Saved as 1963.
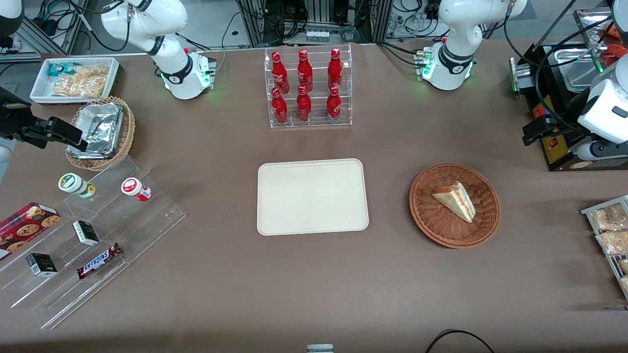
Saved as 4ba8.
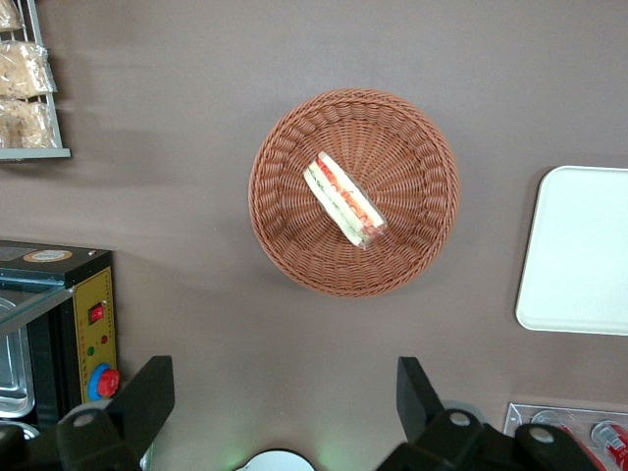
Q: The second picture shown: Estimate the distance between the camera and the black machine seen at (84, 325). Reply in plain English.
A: That's 55.8 cm.
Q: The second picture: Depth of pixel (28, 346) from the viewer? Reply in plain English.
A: About 52.5 cm from the camera.
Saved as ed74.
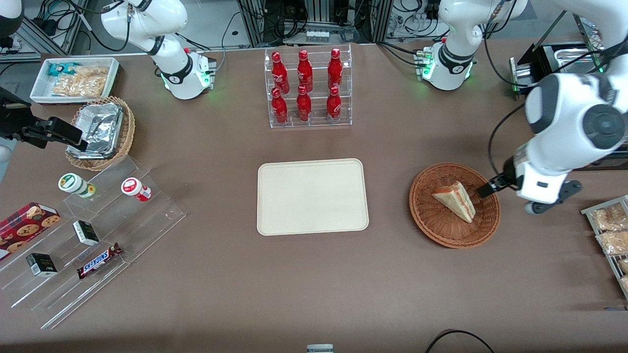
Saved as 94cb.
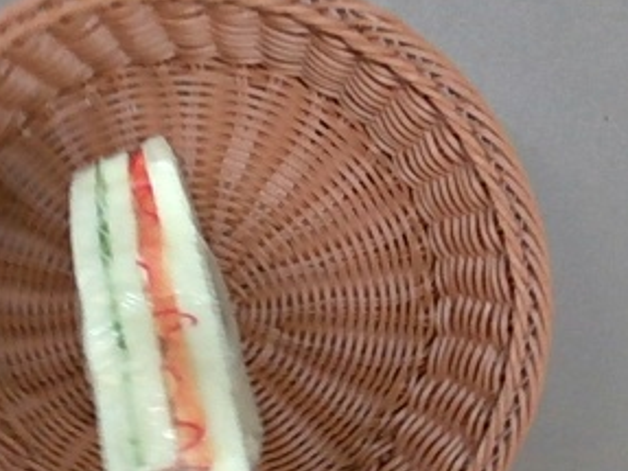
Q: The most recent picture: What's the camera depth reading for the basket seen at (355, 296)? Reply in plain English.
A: It's 39.2 cm away.
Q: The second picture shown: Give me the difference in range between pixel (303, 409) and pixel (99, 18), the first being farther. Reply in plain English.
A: That's about 14.4 cm.
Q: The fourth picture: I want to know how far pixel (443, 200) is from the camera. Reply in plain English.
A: The depth is 37.3 cm.
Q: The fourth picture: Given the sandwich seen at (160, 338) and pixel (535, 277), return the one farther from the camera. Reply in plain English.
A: pixel (535, 277)
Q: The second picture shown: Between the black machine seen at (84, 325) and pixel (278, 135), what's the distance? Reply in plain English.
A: Approximately 39.7 cm.
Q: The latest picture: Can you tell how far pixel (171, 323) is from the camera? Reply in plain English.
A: Close to 30.3 cm.
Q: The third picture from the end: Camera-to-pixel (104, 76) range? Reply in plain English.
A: 56.0 cm.
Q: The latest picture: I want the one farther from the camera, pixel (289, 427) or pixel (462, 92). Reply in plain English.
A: Pixel (289, 427) is further.
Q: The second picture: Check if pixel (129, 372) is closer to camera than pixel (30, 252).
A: no
